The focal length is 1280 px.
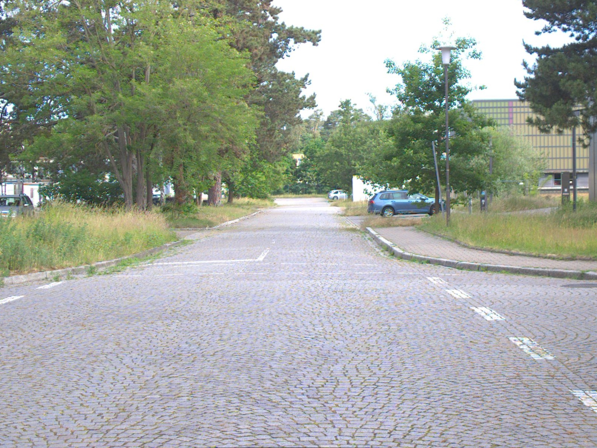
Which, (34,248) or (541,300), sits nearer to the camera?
(541,300)

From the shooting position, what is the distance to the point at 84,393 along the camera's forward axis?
30.2ft

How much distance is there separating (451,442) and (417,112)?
40076mm

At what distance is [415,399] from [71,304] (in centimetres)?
831

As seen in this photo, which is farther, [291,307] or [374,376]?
[291,307]

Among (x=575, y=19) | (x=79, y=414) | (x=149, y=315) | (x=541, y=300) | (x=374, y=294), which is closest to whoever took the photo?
(x=79, y=414)

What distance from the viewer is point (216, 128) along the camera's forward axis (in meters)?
49.4

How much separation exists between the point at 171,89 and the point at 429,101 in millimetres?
9957

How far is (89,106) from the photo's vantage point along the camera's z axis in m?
56.4

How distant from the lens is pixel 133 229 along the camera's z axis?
104 feet

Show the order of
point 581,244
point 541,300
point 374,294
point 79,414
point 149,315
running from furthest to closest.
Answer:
point 581,244
point 374,294
point 541,300
point 149,315
point 79,414

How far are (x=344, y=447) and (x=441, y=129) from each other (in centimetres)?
4194

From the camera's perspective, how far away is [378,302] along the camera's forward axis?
52.7 feet

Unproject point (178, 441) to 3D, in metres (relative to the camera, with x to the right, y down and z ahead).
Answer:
(-0.70, 1.25, 7.40)

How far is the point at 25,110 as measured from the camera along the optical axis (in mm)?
60272

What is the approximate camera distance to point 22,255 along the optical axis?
21.4m

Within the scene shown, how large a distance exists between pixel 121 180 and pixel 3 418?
4753 centimetres

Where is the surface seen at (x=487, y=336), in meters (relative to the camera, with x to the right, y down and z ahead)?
(1.82, 1.07, 12.33)

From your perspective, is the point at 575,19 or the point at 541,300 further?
the point at 575,19

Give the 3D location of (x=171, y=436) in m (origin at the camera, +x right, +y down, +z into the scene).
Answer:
(-0.75, 1.24, 7.49)

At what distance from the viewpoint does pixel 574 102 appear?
36782 mm

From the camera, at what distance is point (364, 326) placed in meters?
13.2

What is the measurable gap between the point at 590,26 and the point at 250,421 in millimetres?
30667
